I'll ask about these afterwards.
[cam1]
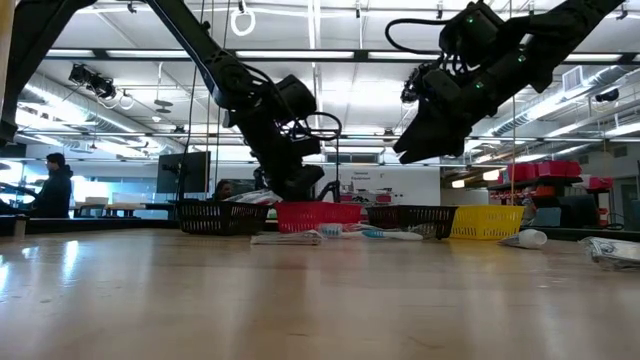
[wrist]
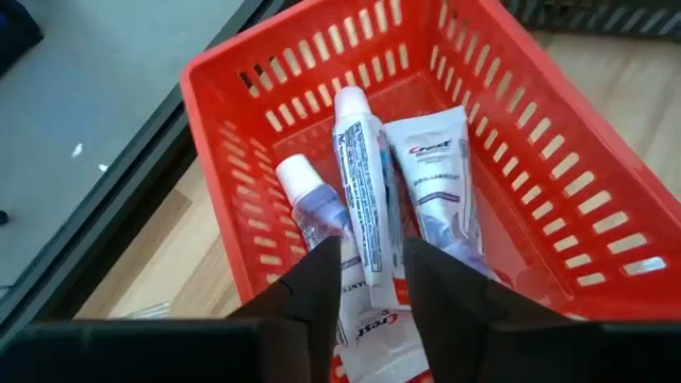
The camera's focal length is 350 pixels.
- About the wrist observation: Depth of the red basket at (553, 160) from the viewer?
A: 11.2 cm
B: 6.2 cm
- A
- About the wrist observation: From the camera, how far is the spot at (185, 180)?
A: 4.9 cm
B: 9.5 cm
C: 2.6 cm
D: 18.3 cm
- D
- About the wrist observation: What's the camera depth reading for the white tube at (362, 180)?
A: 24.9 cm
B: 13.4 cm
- B
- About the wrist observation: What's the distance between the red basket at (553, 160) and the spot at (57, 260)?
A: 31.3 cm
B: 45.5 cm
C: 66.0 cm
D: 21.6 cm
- D
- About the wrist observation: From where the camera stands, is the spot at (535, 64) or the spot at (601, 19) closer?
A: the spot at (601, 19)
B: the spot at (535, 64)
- B
